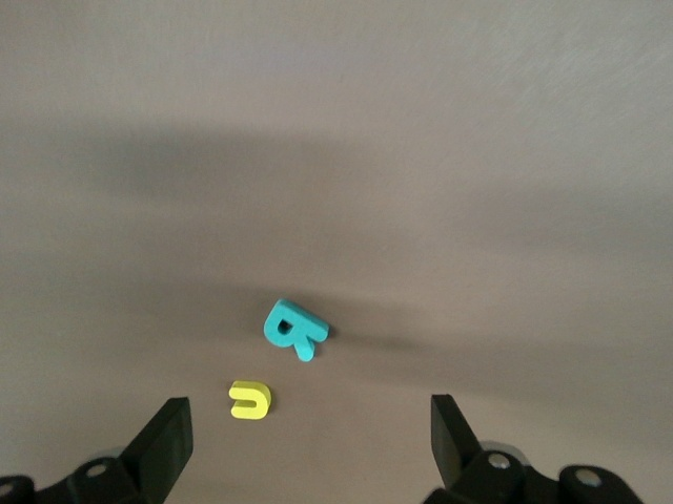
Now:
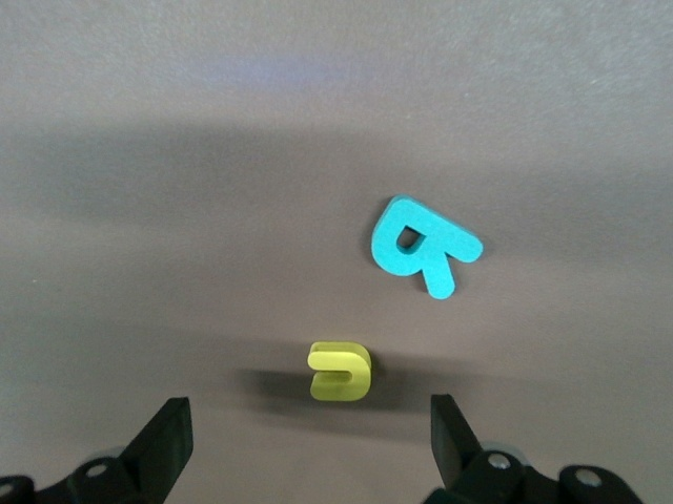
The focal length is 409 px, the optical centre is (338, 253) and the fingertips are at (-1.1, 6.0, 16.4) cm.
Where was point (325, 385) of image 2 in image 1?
[240, 409]
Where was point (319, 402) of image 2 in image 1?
[236, 418]
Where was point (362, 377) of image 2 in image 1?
[263, 405]
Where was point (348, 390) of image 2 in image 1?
[254, 412]
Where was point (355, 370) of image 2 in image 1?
[259, 400]
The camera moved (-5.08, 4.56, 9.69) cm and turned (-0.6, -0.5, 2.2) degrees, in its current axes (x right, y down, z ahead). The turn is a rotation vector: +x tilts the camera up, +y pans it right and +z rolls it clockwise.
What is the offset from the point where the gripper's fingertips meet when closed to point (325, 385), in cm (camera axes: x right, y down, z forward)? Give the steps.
Match in image 1: (240, 409)
Lens distortion: small
Corrected for the turn = (240, 409) rotated by (0.6, 0.5, -2.2) degrees = (250, 407)
Disparity in x = 250 − 325 = -75 px
Pixels from centre = 250 − 338 = -88 px
Depth = (focal length × move right − pixels from centre × move ahead) ÷ disparity = (409 × (-5.08) − (-88) × 9.69) ÷ (-75) = (-2077.72 − (-852.72)) ÷ (-75) = -1225 ÷ (-75) = 16.3 cm
Right of the camera = (x − centre x) × depth ÷ focal length = (325 − 338) × 16.3 ÷ 409 = -0.5 cm
Down from the camera = (y − centre y) × depth ÷ focal length = (385 − 253) × 16.3 ÷ 409 = 5.3 cm
Offset = (right, down, depth) − fingertips = (-0.5, 5.3, 16.3) − (-1.1, 6.0, 16.4) = (0.6, -0.7, -0.1) cm
Between the fingers? yes
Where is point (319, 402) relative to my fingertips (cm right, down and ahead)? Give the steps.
Match in image 1: (236, 418)
Lens distortion: small
Corrected for the turn = (236, 418) rotated by (0.6, 0.5, -2.2) degrees = (246, 416)
Disparity in x = 246 − 319 = -73 px
Pixels from centre = 246 − 338 = -92 px
Depth = (focal length × move right − pixels from centre × move ahead) ÷ disparity = (409 × (-5.08) − (-92) × 9.69) ÷ (-73) = (-2077.72 − (-891.48)) ÷ (-73) = -1186.24 ÷ (-73) = 16.2 cm
Right of the camera = (x − centre x) × depth ÷ focal length = (319 − 338) × 16.2 ÷ 409 = -0.8 cm
Down from the camera = (y − centre y) × depth ÷ focal length = (402 − 253) × 16.2 ÷ 409 = 5.9 cm
Offset = (right, down, depth) − fingertips = (-0.8, 5.9, 16.2) − (-1.1, 6.0, 16.4) = (0.3, -0.1, -0.2) cm
Between the fingers? yes
